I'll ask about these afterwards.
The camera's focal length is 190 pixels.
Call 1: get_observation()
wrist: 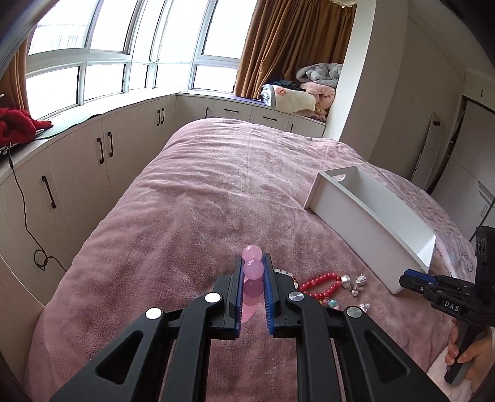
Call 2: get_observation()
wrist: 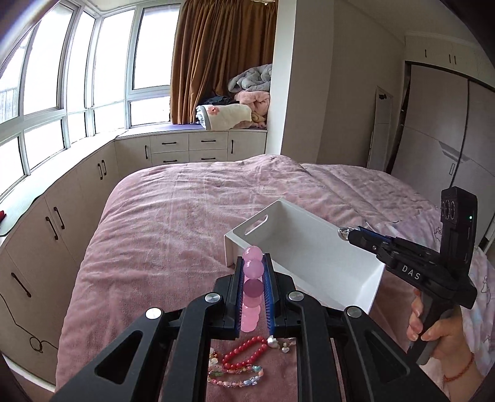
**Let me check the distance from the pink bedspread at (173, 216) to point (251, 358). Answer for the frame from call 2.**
16.3 in

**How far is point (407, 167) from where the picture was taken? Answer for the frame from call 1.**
62.4 in

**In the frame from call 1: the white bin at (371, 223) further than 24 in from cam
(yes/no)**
no

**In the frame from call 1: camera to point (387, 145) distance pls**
56.8 in

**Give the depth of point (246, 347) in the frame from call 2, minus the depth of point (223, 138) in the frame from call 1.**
-13.9 in

